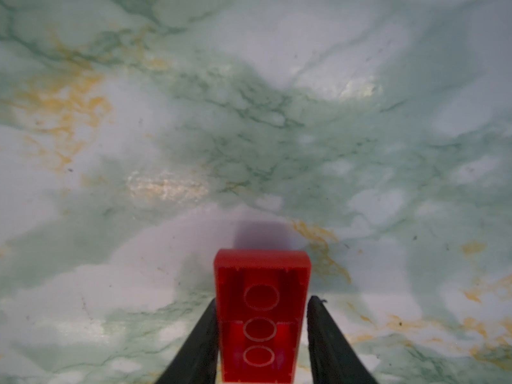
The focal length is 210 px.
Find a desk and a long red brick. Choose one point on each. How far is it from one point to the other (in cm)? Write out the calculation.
Desk: at (239, 132), depth ≈ 7.6 cm
Long red brick: at (260, 316), depth ≈ 7.9 cm
Offset in the image plane ≈ 6.3 cm
Depth offset = 7.9 - 7.6 = 0.3 cm
Straight-line distance = sqrt(offset in the image plane^2 + depth offset^2) = sqrt(6.3^2 + 0.3^2) = 6.3 cm
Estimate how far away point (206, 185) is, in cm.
8.3
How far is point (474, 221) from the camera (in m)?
0.089
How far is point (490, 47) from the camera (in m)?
0.066
